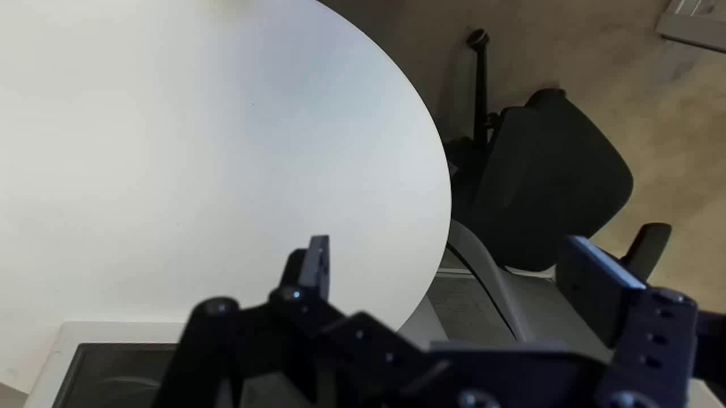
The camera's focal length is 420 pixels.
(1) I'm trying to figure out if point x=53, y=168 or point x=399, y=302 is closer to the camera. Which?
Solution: Weighing point x=53, y=168 against point x=399, y=302 for camera distance, the nearer is point x=53, y=168.
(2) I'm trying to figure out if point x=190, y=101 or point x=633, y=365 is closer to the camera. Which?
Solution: Weighing point x=190, y=101 against point x=633, y=365 for camera distance, the nearer is point x=633, y=365.
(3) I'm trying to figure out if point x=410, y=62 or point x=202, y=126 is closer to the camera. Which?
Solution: Weighing point x=410, y=62 against point x=202, y=126 for camera distance, the nearer is point x=202, y=126.
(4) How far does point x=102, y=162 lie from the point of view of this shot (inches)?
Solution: The distance from the camera to point x=102, y=162 is 23.7 in.
